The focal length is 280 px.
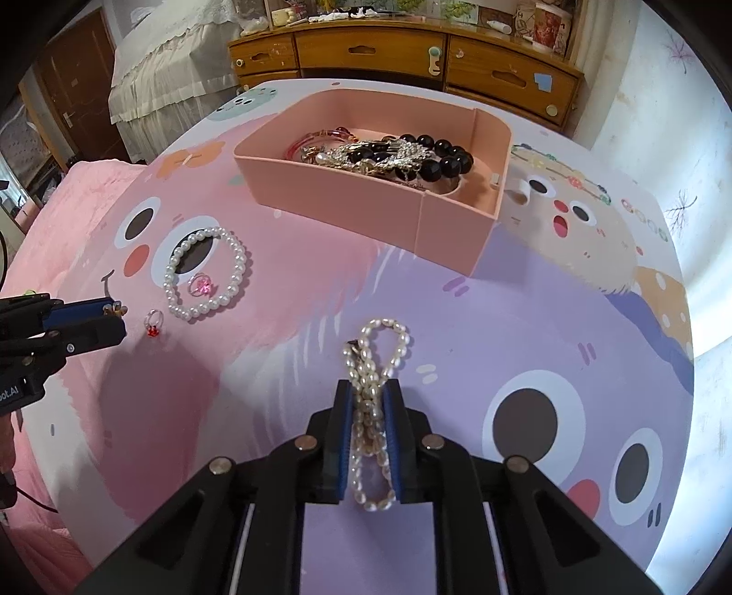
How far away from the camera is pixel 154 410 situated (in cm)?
12.8

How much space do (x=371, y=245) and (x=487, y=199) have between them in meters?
0.10

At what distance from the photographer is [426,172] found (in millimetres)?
151

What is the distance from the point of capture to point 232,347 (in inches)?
5.66

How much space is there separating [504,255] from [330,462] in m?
0.15

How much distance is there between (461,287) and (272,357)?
11.1 cm

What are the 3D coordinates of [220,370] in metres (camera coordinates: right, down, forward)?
(-0.082, 0.030, 0.138)

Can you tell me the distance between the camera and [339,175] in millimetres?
132

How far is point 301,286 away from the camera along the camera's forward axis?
0.516 ft

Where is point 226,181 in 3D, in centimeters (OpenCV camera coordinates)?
(-12.8, -12.2, 21.0)

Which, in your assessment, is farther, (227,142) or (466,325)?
(227,142)

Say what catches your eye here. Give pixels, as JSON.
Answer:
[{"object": "red-stone ring", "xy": [153, 323]}, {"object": "bunched pearl necklace", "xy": [373, 366]}]

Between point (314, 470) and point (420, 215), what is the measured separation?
0.396ft

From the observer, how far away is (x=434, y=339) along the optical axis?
0.14 metres

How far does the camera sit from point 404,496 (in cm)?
6.5

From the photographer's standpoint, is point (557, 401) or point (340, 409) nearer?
point (340, 409)

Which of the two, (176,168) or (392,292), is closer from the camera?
(392,292)

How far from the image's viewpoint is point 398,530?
102 mm
